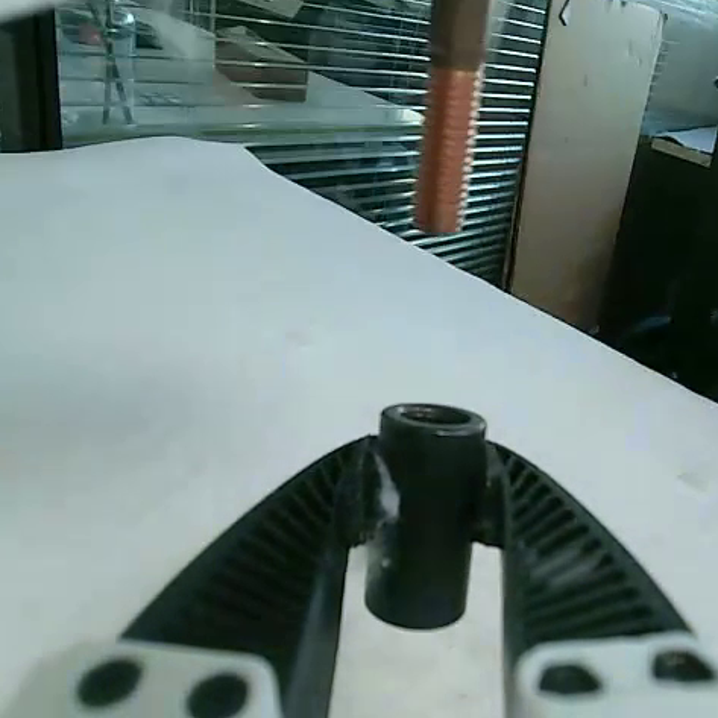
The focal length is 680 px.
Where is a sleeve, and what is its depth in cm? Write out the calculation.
Position in the image: (427, 522)
Opposite edges: (424, 629), (435, 403)
Size in the image = √((435 − 424)² + (629 − 403)²) = 226 px
Real size ≈ 4.1 cm
Depth = focal length × real size ÷ size in the image = 680 × 4.1 ÷ 226 = 12.3 cm
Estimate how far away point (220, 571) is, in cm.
9.4
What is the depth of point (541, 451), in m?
0.370
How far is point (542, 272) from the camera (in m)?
1.266
